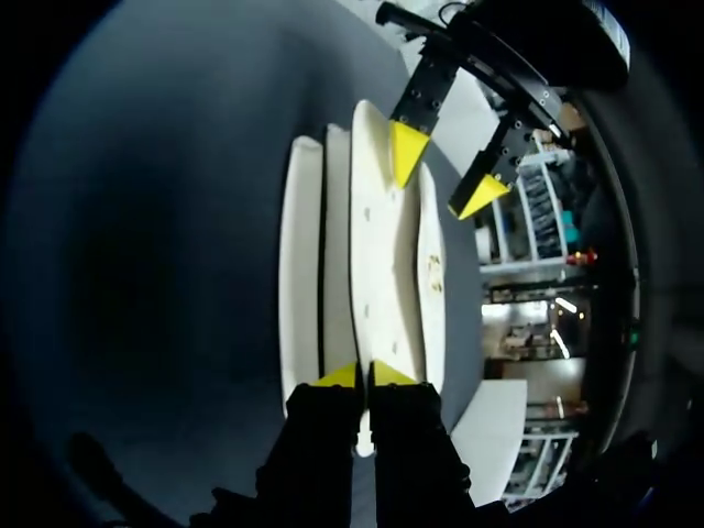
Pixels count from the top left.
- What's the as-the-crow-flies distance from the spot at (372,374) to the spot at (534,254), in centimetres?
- 254.1 centimetres
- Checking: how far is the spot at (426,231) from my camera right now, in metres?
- 0.154 metres
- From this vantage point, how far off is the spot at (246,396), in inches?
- 4.2 inches
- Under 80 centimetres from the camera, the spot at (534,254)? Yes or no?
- no
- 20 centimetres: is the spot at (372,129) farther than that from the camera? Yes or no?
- no
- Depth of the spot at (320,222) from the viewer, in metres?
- 0.152 metres
